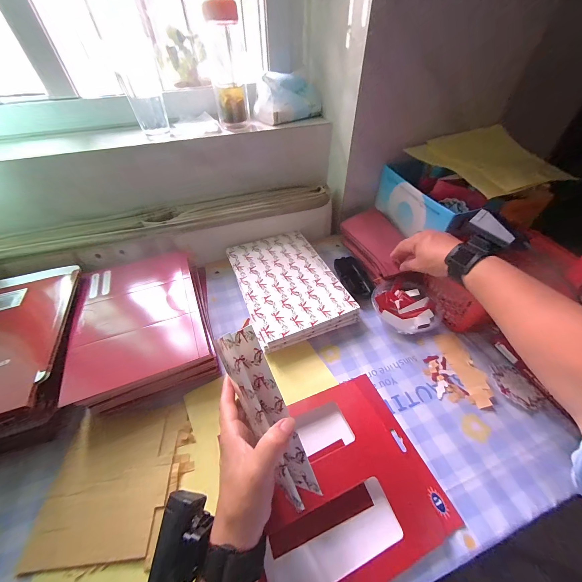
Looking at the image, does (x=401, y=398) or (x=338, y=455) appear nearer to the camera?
(x=338, y=455)

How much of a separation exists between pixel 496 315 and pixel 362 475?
9.95 inches

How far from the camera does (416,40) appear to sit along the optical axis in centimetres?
43.3

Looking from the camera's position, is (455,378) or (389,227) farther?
(389,227)

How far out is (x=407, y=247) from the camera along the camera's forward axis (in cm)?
42.8

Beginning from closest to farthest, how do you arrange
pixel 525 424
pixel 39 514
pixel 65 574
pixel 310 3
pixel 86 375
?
pixel 65 574, pixel 39 514, pixel 525 424, pixel 310 3, pixel 86 375

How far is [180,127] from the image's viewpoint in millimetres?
554

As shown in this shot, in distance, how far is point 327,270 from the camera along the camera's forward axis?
20.28 inches

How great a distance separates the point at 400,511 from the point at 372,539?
0.138 feet

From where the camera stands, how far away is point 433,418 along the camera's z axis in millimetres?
367

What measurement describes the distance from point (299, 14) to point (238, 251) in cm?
50.8

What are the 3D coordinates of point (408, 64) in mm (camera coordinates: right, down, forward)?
(210, -406, 461)

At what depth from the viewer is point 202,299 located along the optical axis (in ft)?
1.70

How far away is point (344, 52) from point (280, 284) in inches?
17.29

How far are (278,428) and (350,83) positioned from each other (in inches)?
22.69

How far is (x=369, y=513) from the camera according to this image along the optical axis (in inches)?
11.57

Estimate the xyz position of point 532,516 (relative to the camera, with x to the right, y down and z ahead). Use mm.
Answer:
(277, 259, 295)

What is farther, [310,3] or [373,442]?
[310,3]

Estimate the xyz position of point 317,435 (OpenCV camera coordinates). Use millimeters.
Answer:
(36, 198, 351)

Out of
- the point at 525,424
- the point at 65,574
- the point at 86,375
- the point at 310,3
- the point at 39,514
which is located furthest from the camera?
the point at 86,375

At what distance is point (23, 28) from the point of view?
0.47 metres

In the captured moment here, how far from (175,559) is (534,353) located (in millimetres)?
396

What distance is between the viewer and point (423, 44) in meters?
0.44
